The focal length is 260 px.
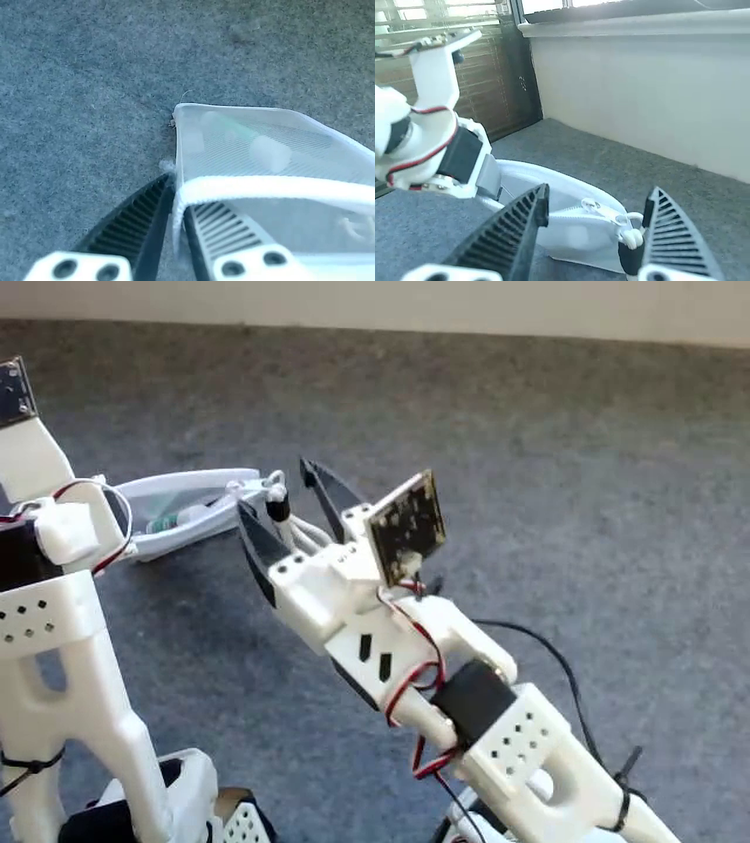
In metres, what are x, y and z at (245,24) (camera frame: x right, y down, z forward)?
(0.066, -0.134, 0.306)

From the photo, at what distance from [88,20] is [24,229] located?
9.14 inches

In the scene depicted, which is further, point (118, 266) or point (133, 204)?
point (133, 204)

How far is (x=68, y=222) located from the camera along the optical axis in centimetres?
27.0

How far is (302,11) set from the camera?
1.026ft

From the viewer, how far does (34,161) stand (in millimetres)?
275

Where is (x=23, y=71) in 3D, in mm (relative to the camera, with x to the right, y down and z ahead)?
(-177, -75, 286)

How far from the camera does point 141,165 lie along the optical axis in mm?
281

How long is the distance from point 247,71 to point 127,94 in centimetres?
13.6

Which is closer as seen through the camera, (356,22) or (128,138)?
(128,138)

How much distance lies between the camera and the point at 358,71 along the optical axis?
30.7cm

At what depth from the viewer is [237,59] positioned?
0.300 m

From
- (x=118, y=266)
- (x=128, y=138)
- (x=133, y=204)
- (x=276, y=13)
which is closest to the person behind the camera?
(x=118, y=266)

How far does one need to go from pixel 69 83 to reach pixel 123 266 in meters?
0.258

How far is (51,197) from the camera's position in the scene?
0.893 ft

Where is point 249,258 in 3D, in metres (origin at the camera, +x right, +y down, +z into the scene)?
(0.018, 0.035, 0.078)

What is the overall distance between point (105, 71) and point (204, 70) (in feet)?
0.358

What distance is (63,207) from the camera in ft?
0.890

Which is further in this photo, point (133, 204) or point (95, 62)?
point (95, 62)

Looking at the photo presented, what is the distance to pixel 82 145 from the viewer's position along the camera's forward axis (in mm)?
280

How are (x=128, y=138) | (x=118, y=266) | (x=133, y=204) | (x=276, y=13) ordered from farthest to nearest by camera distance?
(x=276, y=13)
(x=128, y=138)
(x=133, y=204)
(x=118, y=266)

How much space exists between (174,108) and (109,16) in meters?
0.128

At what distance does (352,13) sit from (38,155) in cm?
39.3
